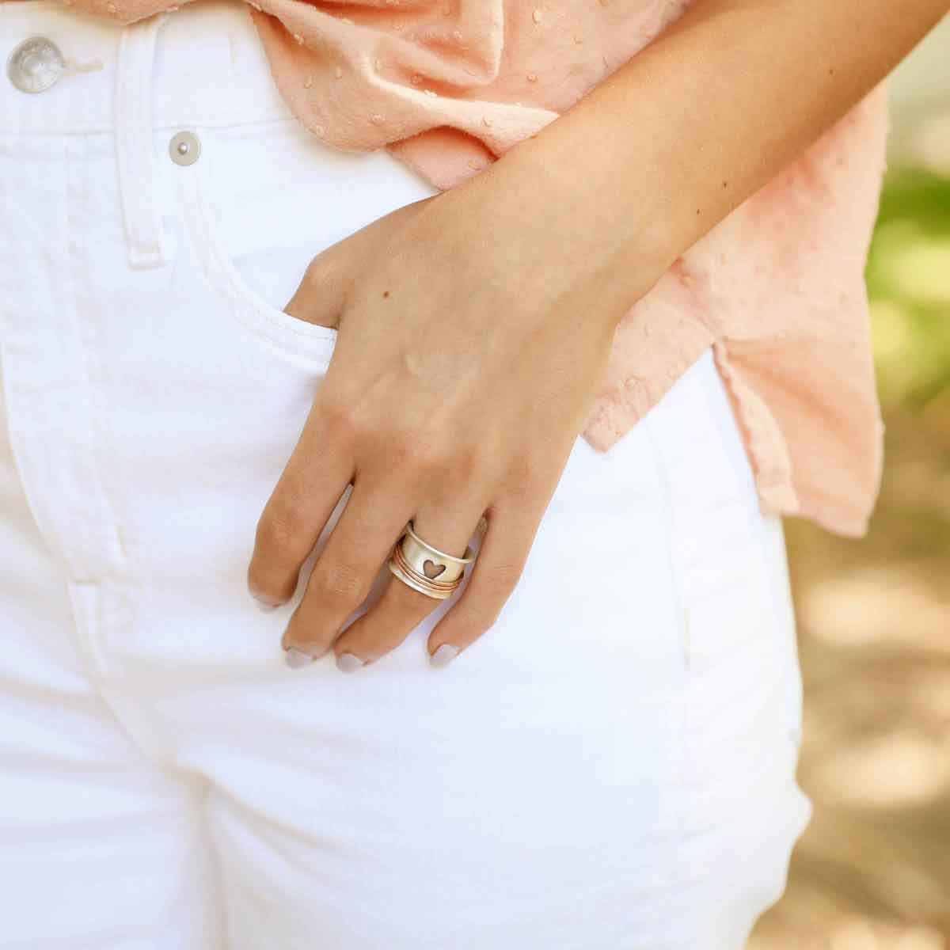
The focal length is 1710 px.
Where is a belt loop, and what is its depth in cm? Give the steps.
Pixel: (138, 143)
Opposite edges: (134, 24), (143, 267)
Size in the image = sqrt((143 - 134)**2 + (267 - 24)**2) = 243 px
Physical size ~ 7.0 cm
Depth = focal length * physical size / size in the image = 1710 * 7.0 / 243 = 49.3 cm
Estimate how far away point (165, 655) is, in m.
0.512
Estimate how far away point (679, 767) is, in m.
0.524
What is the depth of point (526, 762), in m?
0.507
